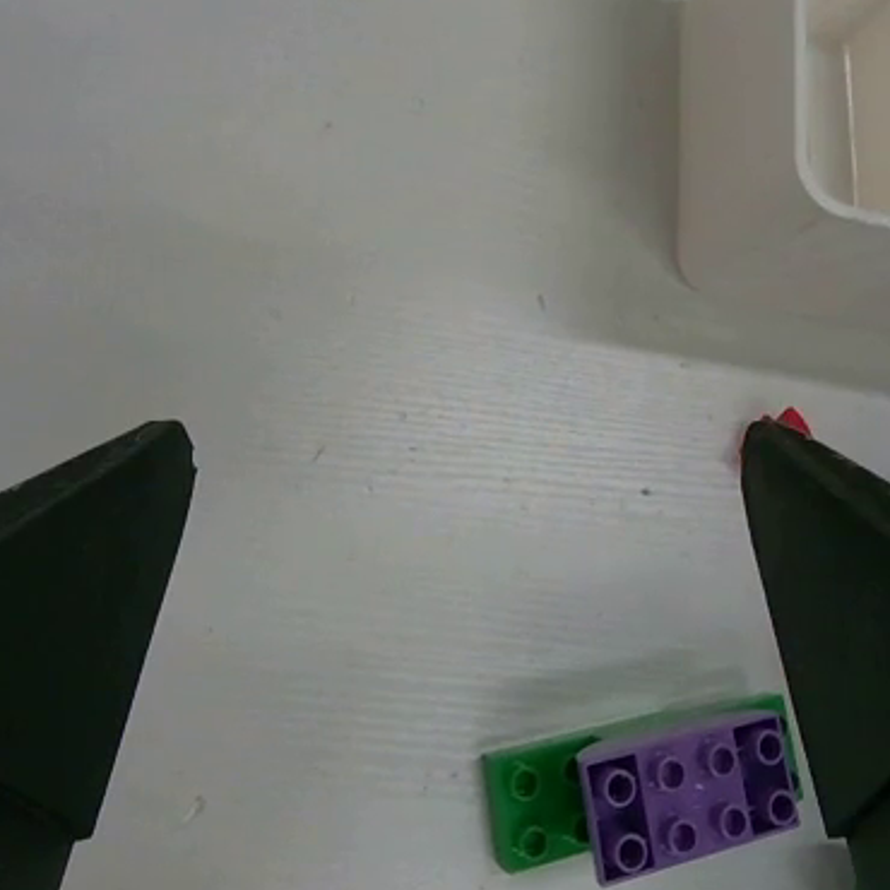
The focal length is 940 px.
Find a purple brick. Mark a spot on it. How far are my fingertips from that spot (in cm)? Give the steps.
Where the fingertips would meet: at (477, 441), depth ≈ 14.9 cm
Purple brick: at (679, 794), depth ≈ 25.4 cm
Forward = object depth - fingertip depth = 25.4 - 14.9 = 10.5 cm
Right of the fingertips ≈ 5.1 cm
Down from the fingertips ≈ 10.8 cm
Straight-line distance = √(forward² + right² + down²) = √(10.5² + 5.1² + 10.8²) = 15.9 cm
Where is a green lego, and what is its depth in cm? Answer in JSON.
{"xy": [527, 780], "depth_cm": 26.9}
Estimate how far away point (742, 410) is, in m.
0.339
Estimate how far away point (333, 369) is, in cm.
29.2
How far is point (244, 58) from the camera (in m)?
0.310
